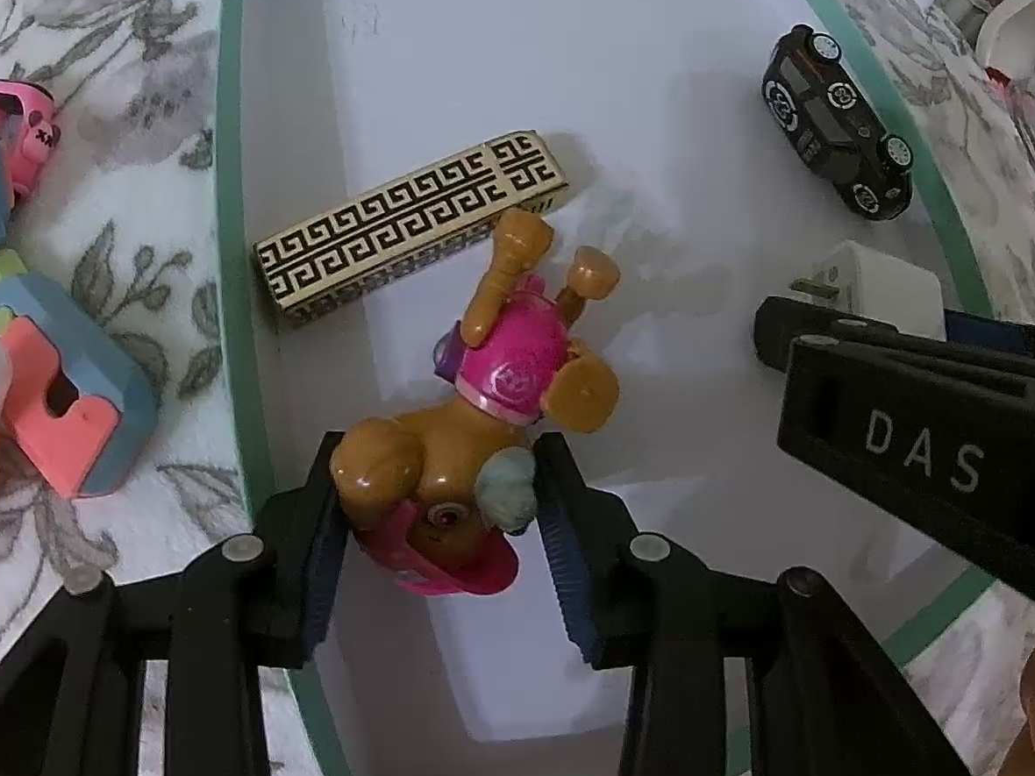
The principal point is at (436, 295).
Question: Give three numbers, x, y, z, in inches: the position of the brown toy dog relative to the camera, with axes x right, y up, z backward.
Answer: [0.5, -0.5, -4.0]

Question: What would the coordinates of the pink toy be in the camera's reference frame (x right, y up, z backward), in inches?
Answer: [-7.1, 3.0, -6.5]

